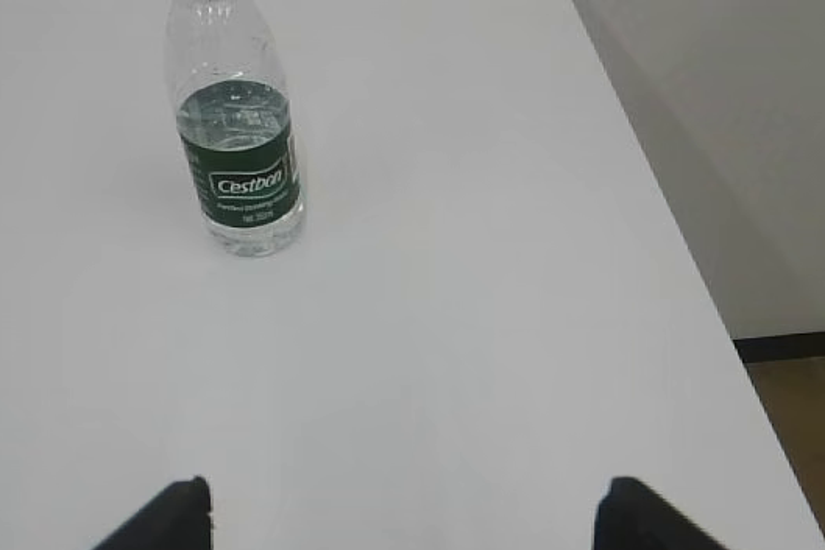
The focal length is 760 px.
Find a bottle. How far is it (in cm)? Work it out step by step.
Position in the image: (233, 131)
Edge pixels: (180, 135), (290, 113)
Size in the image = sqrt((290 - 180)^2 + (135 - 113)^2) = 112 px
Real size ≈ 5.5 cm
Depth = focal length * real size / size in the image = 760 * 5.5 / 112 = 37.3 cm
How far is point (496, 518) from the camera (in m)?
0.343
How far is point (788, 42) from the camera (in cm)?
76.3
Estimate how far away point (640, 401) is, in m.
0.381
